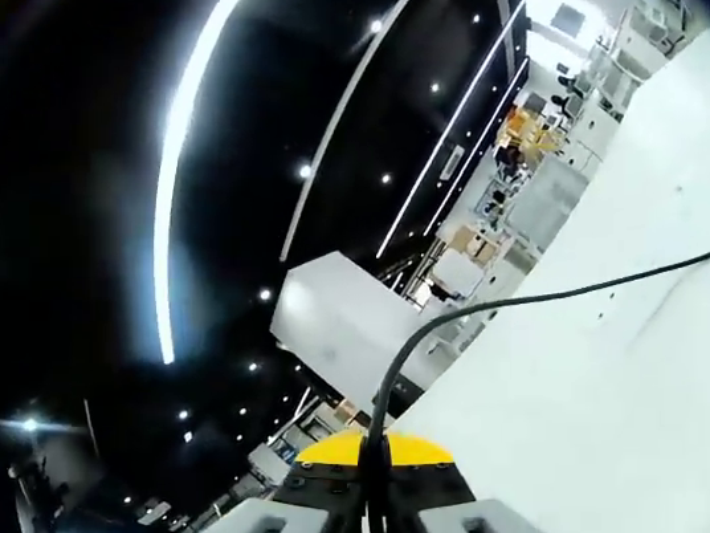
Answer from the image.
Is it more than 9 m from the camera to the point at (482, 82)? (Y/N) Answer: N.
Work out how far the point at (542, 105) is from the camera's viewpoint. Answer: Roughly 3.48 m from the viewpoint.
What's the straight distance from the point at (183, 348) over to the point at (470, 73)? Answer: The distance is about 6.25 m.
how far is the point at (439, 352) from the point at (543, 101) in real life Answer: Roughly 4.62 m.
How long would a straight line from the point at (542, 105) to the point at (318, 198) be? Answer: They're about 4.19 m apart.
